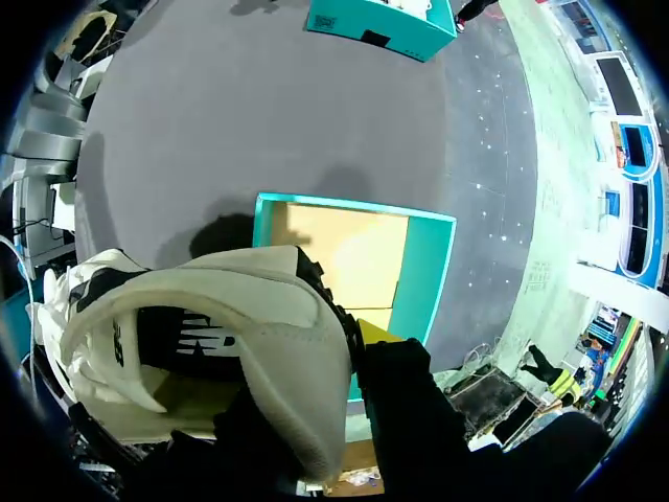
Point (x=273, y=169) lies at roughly 38 centimeters from the camera.
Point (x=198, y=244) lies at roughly 37 centimeters from the camera.
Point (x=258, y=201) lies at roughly 26 centimeters from the camera.
